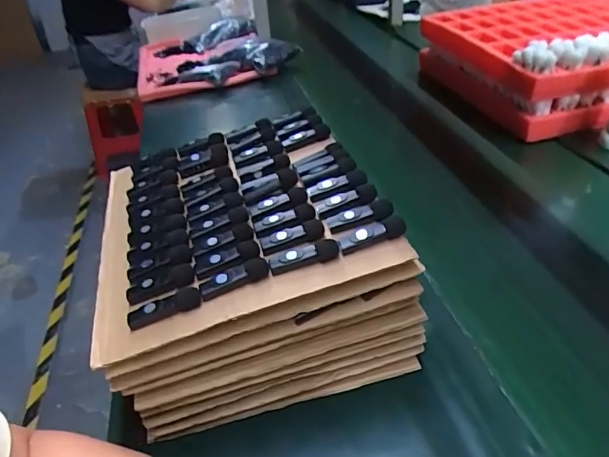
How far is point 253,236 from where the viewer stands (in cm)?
46.3

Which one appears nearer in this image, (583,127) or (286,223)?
(286,223)

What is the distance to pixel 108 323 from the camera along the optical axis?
42.2 centimetres

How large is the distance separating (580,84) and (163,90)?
38.20 inches

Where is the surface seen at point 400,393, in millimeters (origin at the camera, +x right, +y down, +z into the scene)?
(100, 172, 495)

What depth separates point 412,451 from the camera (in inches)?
17.56

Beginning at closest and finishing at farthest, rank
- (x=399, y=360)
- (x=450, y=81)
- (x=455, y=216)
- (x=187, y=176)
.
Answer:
(x=399, y=360) < (x=187, y=176) < (x=455, y=216) < (x=450, y=81)

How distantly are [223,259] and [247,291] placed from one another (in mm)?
44

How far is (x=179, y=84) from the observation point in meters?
1.270

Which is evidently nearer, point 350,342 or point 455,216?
point 350,342

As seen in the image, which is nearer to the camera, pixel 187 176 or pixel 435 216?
pixel 187 176

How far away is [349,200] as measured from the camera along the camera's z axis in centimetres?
48.6

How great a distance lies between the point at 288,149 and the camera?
1.989ft

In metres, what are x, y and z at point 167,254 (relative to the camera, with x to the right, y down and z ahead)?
(-0.138, 0.026, 0.476)

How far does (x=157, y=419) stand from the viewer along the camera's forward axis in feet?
1.519

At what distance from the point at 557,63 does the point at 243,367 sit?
743 mm

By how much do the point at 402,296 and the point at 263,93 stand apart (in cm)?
87.0

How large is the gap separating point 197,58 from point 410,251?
124.6cm

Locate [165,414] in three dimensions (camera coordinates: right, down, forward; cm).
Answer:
(-13.5, 18.2, 46.3)

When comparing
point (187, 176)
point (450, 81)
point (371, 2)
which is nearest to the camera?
point (187, 176)

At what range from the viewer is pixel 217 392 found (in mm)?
465

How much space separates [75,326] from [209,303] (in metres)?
1.347

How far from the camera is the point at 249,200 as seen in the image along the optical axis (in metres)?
0.523
